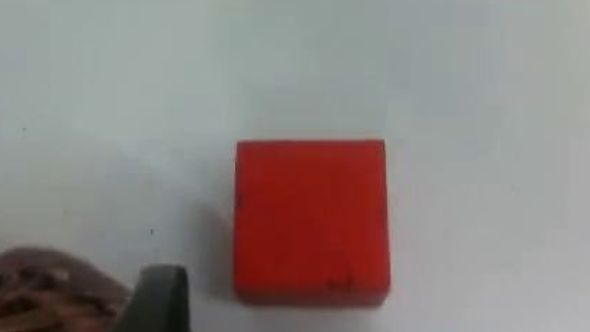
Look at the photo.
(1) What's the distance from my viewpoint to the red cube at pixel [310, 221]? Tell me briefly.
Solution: The depth of the red cube at pixel [310, 221] is 26.9 centimeters.
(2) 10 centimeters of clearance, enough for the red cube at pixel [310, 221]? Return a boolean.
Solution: true
